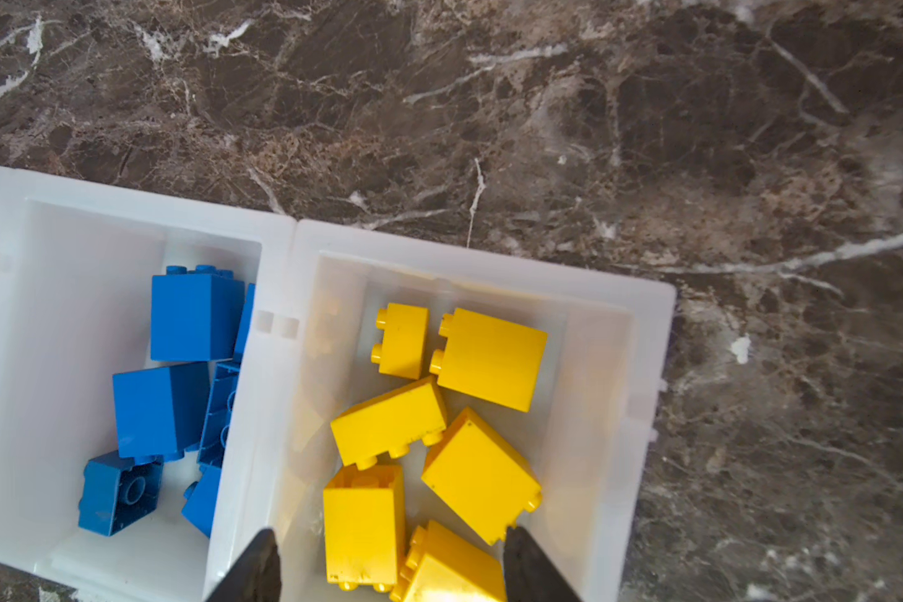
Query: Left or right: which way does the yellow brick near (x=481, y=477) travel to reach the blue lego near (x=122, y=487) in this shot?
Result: left
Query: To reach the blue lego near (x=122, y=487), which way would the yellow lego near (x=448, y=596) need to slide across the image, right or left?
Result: left
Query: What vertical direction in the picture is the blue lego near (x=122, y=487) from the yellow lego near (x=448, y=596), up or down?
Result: up
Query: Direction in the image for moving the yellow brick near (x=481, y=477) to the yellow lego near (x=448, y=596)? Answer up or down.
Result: down
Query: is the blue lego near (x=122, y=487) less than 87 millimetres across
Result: yes
